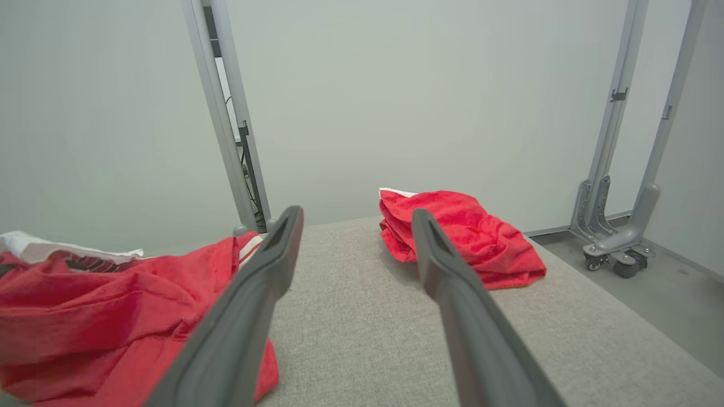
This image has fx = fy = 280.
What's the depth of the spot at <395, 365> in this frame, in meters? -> 0.210 m.
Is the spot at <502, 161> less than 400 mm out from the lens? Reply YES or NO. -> NO.
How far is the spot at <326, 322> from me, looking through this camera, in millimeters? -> 250 mm.
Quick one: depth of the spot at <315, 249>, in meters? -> 0.369 m.
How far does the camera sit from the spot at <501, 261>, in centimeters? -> 27.2 cm.
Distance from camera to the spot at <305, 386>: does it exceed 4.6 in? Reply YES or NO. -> YES.
